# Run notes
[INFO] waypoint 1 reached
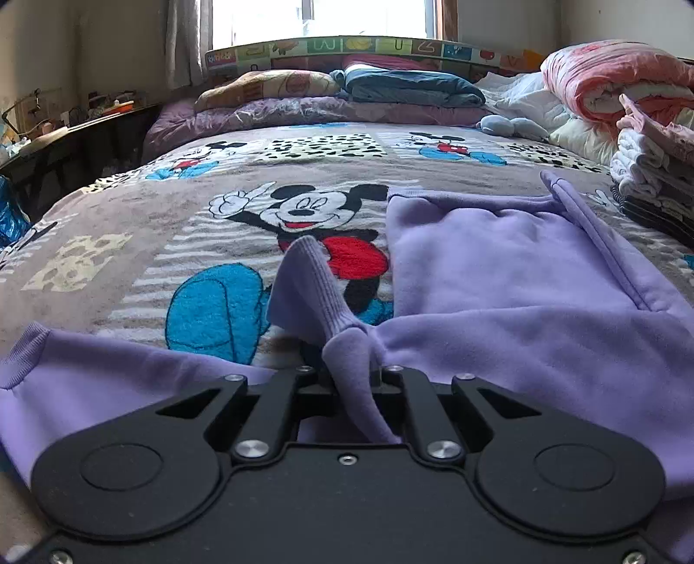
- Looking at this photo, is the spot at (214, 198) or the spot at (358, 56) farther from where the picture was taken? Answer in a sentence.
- The spot at (358, 56) is the farther one.
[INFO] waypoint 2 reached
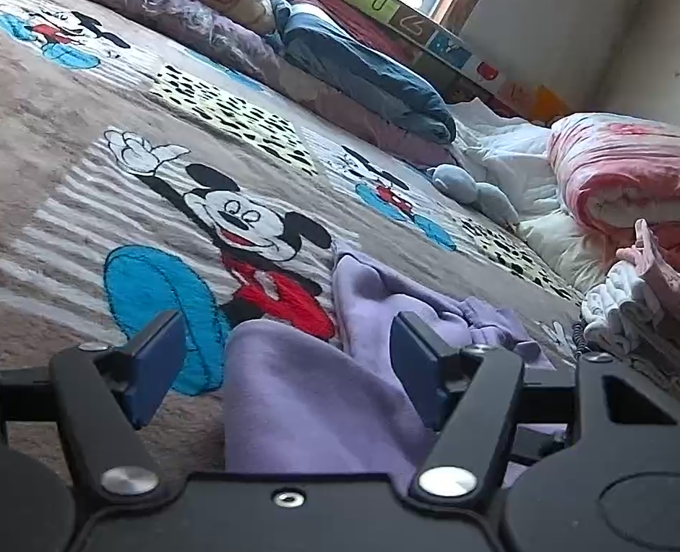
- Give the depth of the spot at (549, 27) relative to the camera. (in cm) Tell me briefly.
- Roughly 180.0 centimetres from the viewpoint.
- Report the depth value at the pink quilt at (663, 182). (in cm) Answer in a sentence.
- I'd estimate 103.5 centimetres.
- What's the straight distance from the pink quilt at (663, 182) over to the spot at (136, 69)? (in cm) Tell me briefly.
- Somewhere around 109.1 centimetres.
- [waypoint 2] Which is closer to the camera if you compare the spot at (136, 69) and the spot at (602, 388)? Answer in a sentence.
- It looks like the spot at (602, 388) is nearer.
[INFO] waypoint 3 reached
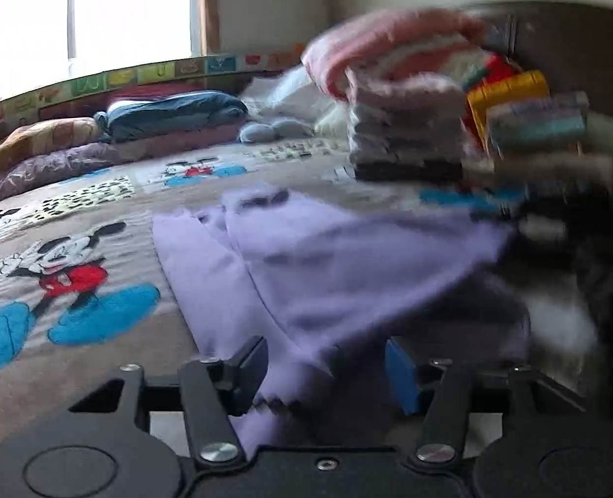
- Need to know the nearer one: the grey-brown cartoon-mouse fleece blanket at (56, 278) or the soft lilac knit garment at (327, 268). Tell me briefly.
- Going with the soft lilac knit garment.
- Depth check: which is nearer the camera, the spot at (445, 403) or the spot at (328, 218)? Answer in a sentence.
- It's the spot at (445, 403).
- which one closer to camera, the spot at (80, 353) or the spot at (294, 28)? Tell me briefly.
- The spot at (80, 353), by the look of it.
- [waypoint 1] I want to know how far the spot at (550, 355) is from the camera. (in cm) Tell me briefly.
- Somewhere near 13.6 centimetres.
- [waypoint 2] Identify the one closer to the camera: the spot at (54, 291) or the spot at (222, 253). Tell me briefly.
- The spot at (54, 291), by the look of it.
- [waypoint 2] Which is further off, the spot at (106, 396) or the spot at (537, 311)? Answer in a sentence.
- The spot at (537, 311) is further away.
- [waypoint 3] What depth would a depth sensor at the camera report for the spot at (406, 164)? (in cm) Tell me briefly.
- Depth: 61.1 centimetres.
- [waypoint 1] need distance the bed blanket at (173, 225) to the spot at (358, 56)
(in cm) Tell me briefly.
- roughly 137.2 centimetres
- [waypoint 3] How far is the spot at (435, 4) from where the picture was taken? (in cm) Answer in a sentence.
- It's 127.9 centimetres away.
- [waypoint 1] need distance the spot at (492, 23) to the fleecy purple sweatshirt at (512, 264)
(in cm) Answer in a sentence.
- They're about 179.4 centimetres apart.
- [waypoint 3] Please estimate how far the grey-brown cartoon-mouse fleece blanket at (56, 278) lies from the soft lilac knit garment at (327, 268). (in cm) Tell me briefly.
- Around 31.3 centimetres, point to point.
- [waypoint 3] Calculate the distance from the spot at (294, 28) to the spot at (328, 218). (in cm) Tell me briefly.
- Approximately 186.1 centimetres.
